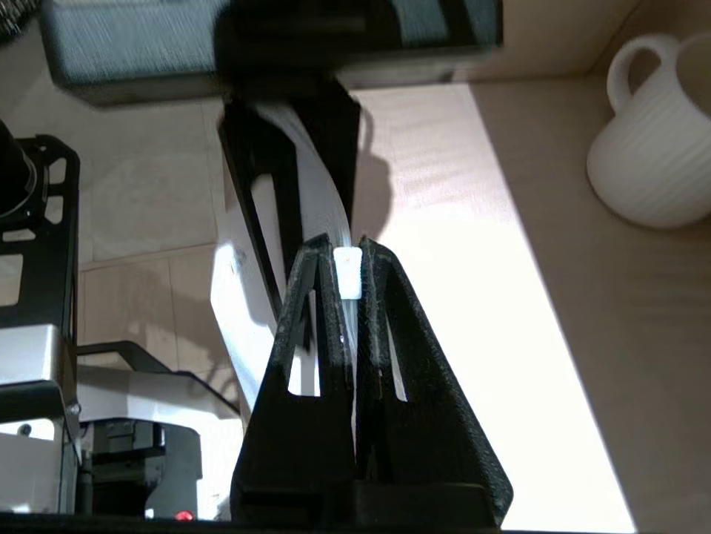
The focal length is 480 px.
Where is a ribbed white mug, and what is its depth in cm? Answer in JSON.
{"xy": [680, 133], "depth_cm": 27.6}
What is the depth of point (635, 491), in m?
0.264
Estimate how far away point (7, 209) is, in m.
0.468
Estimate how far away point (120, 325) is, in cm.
111.9
